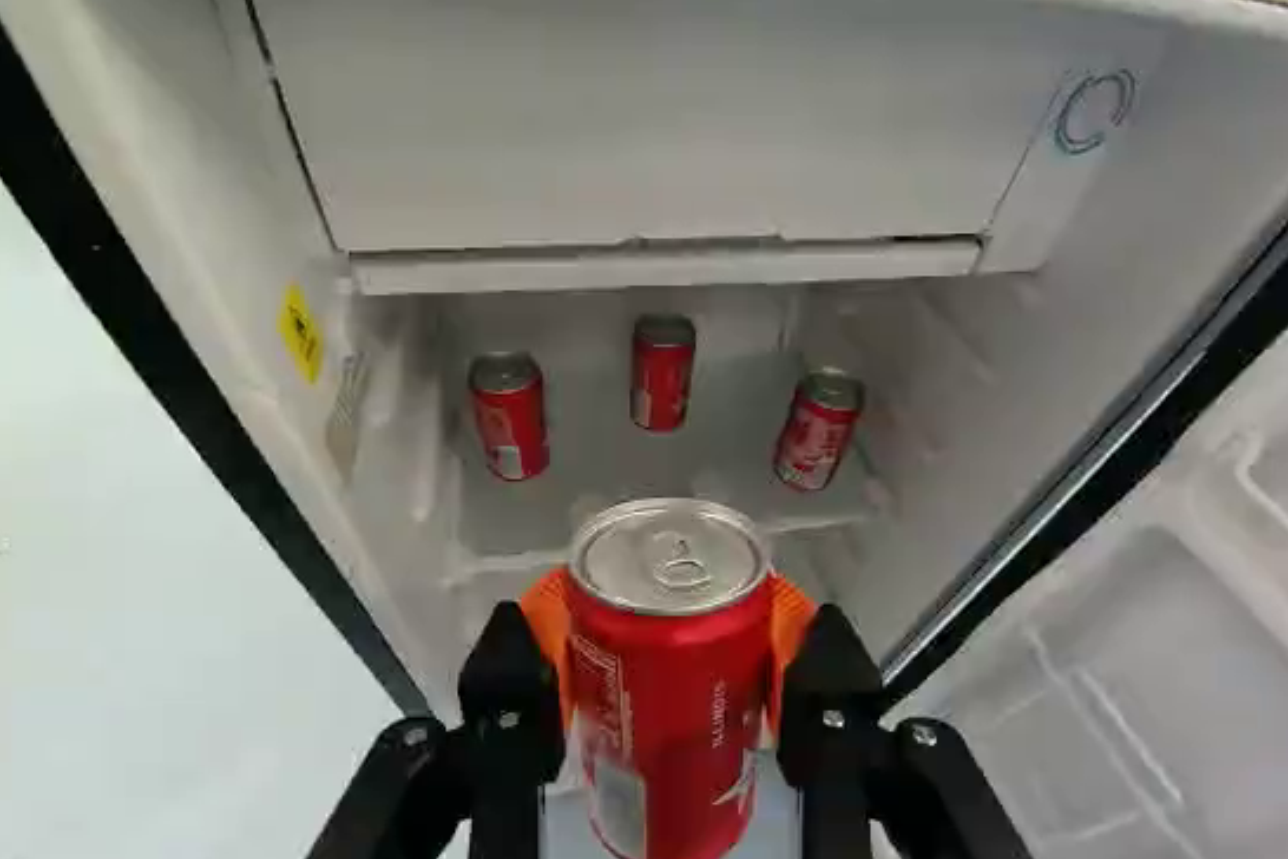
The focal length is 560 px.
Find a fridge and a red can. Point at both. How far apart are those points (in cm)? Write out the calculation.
Fridge: at (1048, 168), depth: about 29.0 cm
Red can: at (829, 395), depth: about 45.6 cm
Difference across the image: about 11.5 cm
Depth difference = 45.6 - 29.0 = 16.6 cm
Total distance = sqrt(difference across the image^2 + depth difference^2) = sqrt(11.5^2 + 16.6^2) = 20.2 cm
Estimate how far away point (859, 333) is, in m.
0.532
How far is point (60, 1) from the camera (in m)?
0.112
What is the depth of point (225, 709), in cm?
68.7
